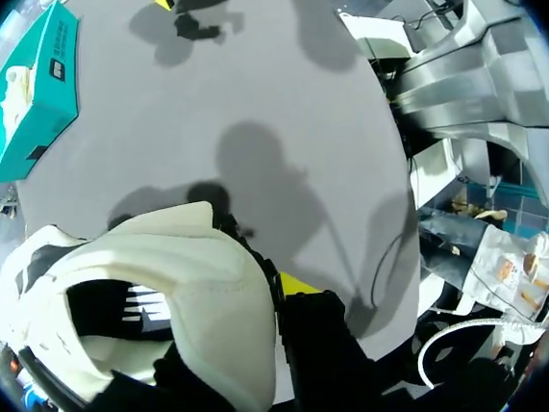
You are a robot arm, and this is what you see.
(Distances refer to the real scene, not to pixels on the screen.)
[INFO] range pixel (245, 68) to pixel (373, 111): 26.4 centimeters
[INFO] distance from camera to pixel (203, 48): 27.0 centimeters
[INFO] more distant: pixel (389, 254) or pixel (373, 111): Pixel (389, 254)
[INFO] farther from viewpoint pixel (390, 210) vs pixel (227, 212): Pixel (390, 210)
